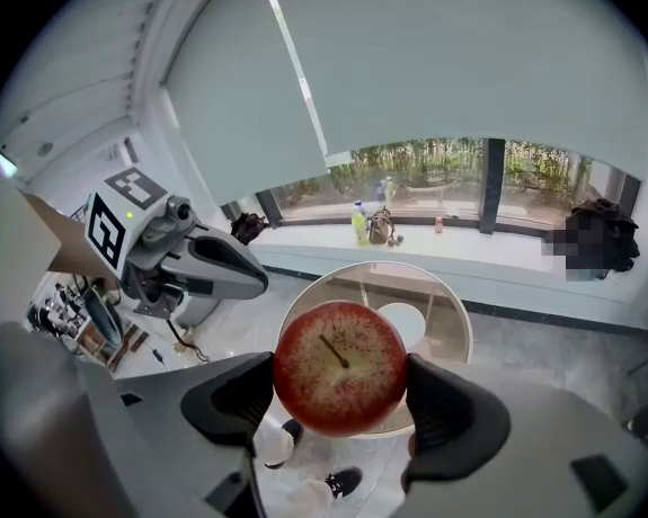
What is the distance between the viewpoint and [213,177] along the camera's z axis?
174.8cm

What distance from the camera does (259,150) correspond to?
1192mm

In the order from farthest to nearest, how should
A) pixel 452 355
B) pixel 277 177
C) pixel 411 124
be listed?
1. pixel 277 177
2. pixel 411 124
3. pixel 452 355

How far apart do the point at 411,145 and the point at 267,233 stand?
1500mm

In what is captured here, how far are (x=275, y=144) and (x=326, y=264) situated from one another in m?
0.956

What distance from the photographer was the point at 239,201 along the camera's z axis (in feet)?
7.426

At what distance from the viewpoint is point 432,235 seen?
886 millimetres

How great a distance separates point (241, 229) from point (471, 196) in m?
1.992

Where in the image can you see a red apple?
(340, 366)

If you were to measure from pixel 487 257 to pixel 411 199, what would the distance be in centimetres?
59.9

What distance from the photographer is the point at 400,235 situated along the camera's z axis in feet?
3.045

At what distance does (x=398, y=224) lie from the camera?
1083mm

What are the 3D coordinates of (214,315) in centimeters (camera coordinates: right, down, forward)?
(-120.9, 60.6, 165.0)

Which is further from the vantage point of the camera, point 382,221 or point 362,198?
point 362,198

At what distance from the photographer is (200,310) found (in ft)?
5.199

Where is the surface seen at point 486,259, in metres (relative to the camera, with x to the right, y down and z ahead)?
(0.779, -0.010, 0.623)

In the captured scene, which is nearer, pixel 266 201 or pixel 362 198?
pixel 362 198

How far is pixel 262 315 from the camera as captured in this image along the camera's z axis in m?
1.427
